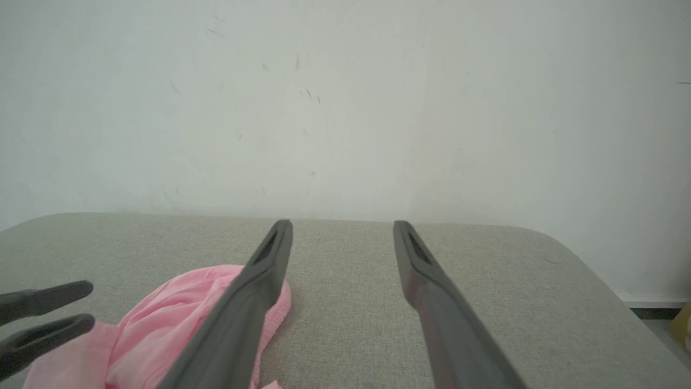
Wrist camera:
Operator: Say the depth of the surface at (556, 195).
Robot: About 542 millimetres
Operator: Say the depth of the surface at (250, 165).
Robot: About 600 millimetres
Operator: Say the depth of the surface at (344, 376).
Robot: About 226 millimetres
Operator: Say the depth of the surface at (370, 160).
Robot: About 557 millimetres
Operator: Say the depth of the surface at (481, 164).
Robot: About 531 millimetres
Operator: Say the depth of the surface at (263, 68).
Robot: About 498 millimetres
